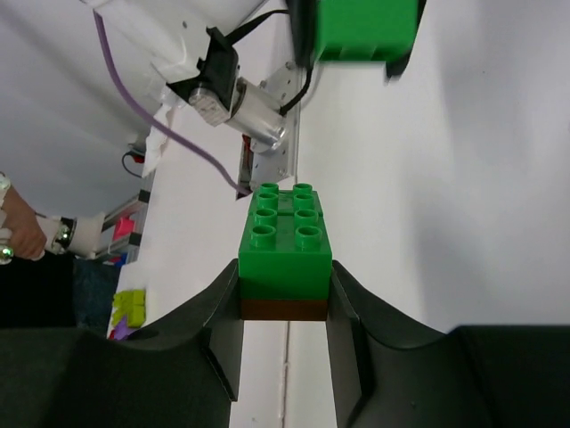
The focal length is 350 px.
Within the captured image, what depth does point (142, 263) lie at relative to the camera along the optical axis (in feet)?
2.486

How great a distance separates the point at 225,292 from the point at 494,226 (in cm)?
23.2

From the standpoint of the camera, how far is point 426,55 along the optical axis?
1.160 ft

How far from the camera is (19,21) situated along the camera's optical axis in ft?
2.804

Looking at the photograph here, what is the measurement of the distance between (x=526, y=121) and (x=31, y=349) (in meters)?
0.321

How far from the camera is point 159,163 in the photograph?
865mm

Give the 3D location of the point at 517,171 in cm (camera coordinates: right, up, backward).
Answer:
(16.9, 3.5, -25.9)

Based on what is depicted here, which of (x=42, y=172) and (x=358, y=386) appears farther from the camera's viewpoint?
(x=42, y=172)

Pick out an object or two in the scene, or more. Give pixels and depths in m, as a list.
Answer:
- reddish-brown brick (285, 308): 0.127 m

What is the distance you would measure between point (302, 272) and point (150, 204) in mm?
783

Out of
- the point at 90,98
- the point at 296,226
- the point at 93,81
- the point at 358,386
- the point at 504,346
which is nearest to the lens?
the point at 504,346

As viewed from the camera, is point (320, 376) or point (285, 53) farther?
point (285, 53)

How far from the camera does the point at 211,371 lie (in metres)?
0.082

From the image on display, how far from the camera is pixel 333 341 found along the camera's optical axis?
12.0 cm

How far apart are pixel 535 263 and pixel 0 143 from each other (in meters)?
1.640

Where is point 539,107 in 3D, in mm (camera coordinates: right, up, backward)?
(187, 84, -261)

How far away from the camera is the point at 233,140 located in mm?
599

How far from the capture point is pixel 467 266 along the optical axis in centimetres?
26.7
